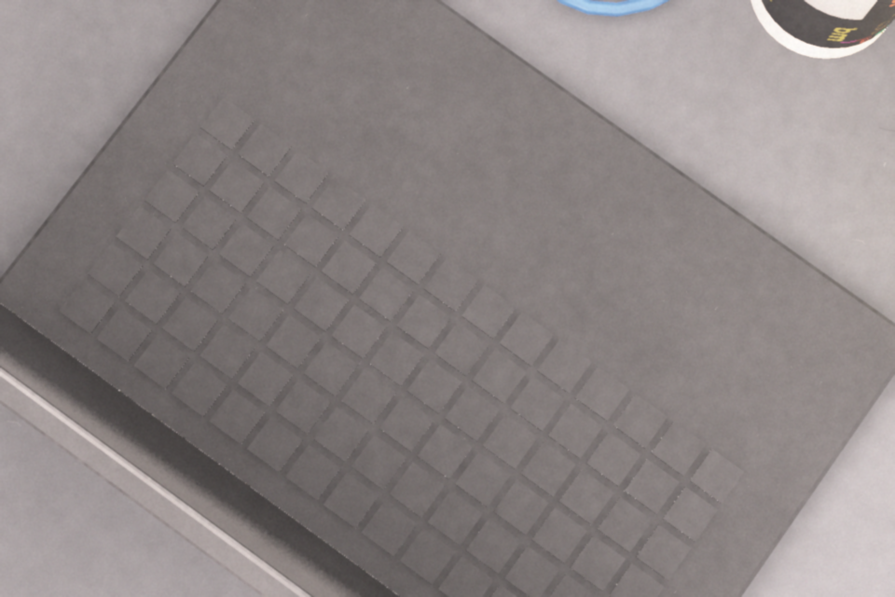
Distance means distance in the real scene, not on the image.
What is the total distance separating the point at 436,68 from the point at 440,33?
0.015 m

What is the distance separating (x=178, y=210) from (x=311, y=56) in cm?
8.5

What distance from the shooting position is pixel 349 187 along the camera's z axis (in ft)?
2.790

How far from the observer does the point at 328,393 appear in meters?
0.836

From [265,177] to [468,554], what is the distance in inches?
6.89

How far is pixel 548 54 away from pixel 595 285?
10.4cm

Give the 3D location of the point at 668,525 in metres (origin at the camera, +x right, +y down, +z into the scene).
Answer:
(0.089, 0.092, 0.833)

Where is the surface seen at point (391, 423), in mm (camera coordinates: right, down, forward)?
(-23, 51, 834)

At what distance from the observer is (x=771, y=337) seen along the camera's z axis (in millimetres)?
847

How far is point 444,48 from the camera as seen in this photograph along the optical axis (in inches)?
33.92

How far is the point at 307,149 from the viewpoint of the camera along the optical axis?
85.2cm

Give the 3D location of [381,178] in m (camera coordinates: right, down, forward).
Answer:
(-0.027, -0.049, 0.852)

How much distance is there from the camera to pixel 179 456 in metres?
0.751

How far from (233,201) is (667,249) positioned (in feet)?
0.589

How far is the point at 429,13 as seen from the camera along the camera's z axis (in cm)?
86.4

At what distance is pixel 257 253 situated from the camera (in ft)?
2.767

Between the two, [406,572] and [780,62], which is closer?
[406,572]

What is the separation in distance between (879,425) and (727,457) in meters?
0.068

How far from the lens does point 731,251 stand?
85.2cm
